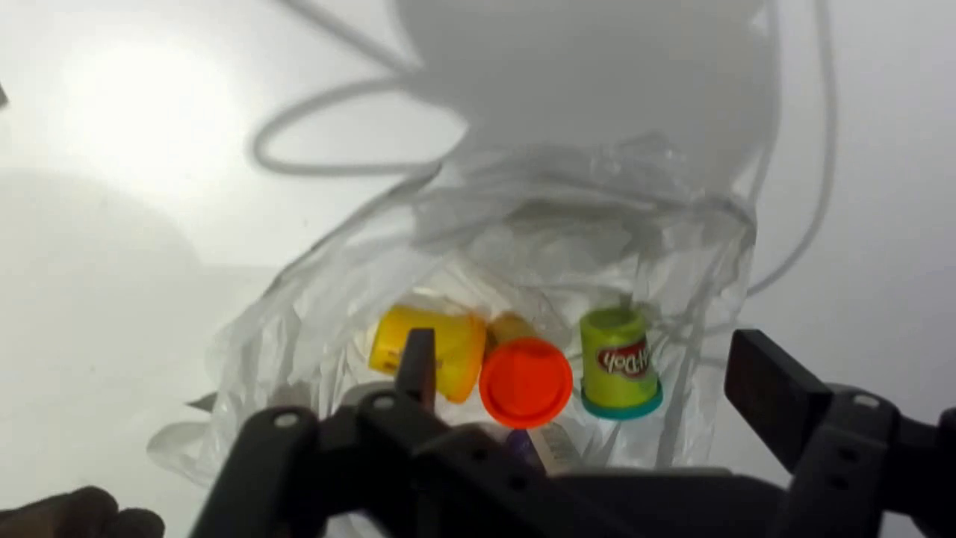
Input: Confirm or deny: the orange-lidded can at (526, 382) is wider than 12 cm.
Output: nope
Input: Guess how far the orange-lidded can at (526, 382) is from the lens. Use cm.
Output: about 29.3 cm
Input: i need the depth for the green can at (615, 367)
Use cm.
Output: about 31.9 cm
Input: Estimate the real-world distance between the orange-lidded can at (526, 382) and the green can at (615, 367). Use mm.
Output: about 60 mm
